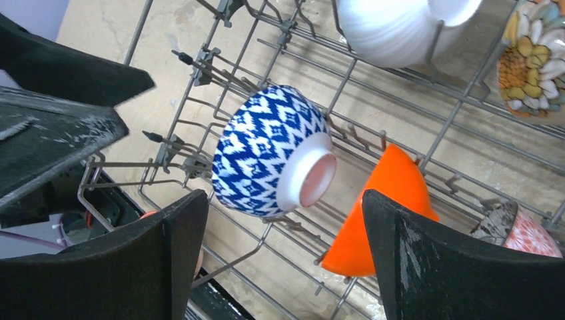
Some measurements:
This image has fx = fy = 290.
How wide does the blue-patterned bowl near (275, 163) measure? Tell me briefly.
The physical width of the blue-patterned bowl near (275, 163) comes out to 102 millimeters.
